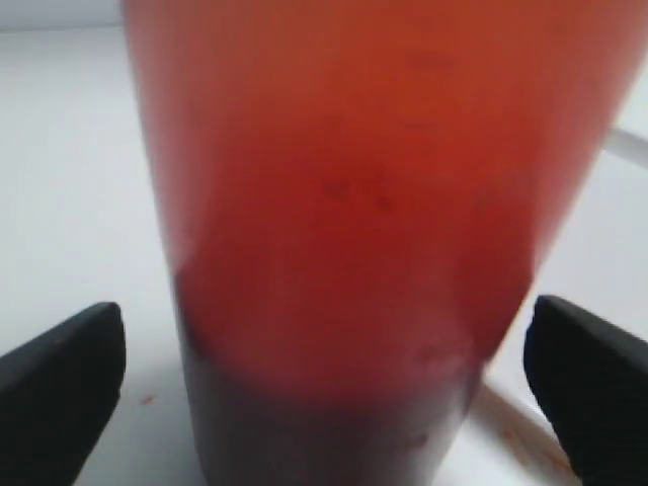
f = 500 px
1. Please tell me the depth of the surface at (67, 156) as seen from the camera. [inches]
about 9.2in
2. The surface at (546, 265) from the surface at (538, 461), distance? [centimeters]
about 8.8cm
